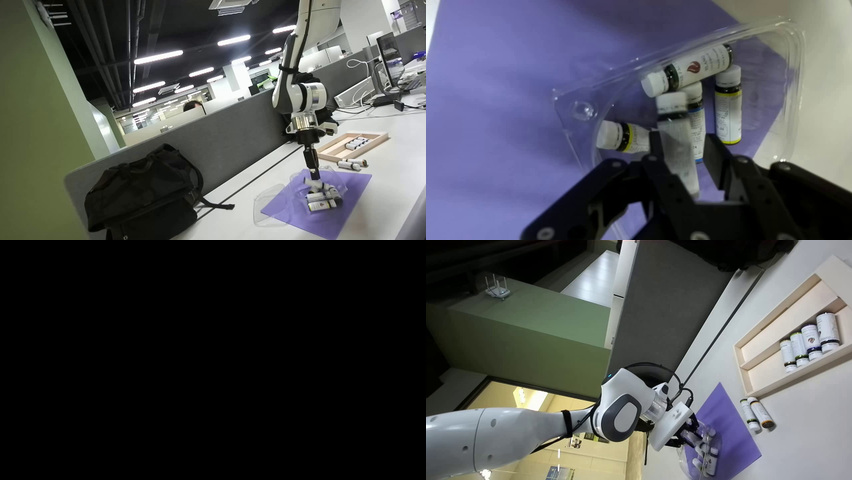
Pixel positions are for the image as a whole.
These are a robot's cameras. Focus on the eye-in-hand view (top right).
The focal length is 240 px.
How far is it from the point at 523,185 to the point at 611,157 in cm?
7.4

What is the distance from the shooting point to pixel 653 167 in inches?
4.66

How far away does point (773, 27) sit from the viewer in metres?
0.247

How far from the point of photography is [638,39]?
0.622 feet

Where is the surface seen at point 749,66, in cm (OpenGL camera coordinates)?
(11.2, 5.6, -25.2)

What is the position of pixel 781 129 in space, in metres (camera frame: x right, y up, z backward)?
(0.187, -0.012, -0.324)

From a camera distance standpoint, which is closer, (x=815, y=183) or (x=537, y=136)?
(x=815, y=183)

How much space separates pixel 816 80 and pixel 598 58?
0.290 m

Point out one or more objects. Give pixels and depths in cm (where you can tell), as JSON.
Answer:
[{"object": "white-capped bottle", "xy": [677, 140], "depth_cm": 17.6}, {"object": "clear plastic container", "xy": [795, 83]}]

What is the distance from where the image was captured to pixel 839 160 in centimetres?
44.5

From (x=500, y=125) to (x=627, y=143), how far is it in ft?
0.304

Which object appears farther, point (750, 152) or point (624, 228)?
point (750, 152)

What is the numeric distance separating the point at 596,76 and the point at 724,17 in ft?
0.416

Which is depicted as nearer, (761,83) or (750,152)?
(761,83)

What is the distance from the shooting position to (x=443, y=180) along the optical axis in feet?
0.547

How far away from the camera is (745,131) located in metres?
0.290

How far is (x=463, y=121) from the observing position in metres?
0.159

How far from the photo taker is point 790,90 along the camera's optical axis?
0.300m
